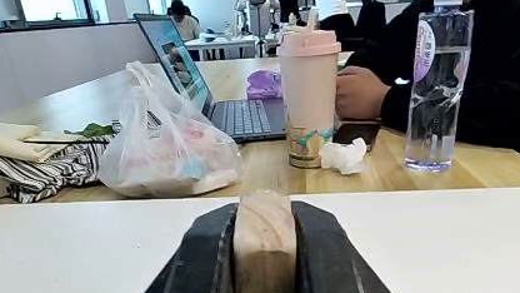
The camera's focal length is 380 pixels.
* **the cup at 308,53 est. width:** 6.9 cm
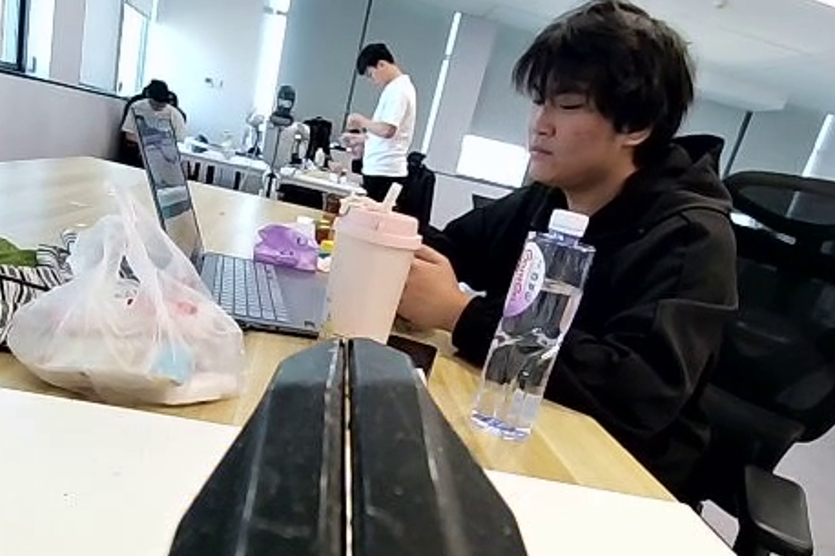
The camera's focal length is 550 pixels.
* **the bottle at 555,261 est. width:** 5.9 cm
